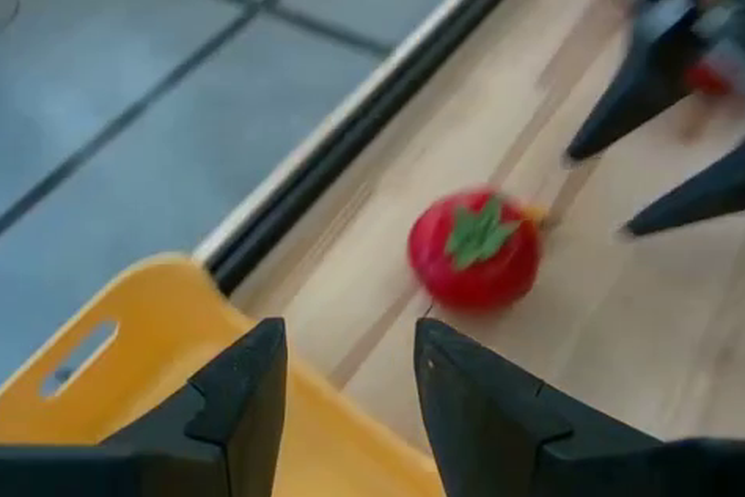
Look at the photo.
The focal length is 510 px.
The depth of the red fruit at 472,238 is 0.25 meters.
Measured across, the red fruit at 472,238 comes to 0.07 meters.
